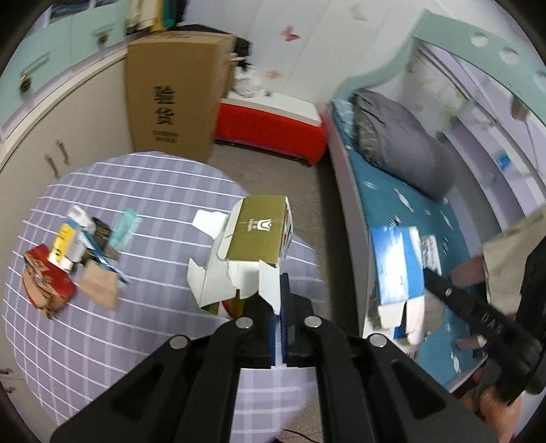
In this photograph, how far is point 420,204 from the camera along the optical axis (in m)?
1.135

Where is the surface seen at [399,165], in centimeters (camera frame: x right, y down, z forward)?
(74.4, -37.4, 105.9)

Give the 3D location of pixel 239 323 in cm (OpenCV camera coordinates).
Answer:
(-1.4, 3.9, 7.8)

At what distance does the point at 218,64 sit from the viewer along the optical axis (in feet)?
2.147

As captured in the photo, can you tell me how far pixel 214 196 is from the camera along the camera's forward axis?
0.342 metres

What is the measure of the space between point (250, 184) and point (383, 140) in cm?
86.0

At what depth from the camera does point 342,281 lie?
1158 mm

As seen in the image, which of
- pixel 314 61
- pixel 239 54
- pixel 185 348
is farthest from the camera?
pixel 314 61

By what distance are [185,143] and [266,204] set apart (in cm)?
105.8

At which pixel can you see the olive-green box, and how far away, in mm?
[260,228], 115 mm

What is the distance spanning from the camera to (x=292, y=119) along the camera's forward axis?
1.244 meters

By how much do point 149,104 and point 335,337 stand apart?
110.3 centimetres

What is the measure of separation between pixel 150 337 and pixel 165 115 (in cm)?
97.7

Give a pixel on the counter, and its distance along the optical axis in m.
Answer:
[143, 177], 0.316 m

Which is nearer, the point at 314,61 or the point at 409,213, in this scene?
the point at 409,213

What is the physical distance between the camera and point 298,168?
153.8 centimetres

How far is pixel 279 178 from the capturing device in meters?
1.429

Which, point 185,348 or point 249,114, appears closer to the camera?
point 185,348

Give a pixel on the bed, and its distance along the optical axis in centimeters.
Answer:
(409, 204), 107.8 centimeters

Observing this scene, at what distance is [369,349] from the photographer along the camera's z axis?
6.0cm
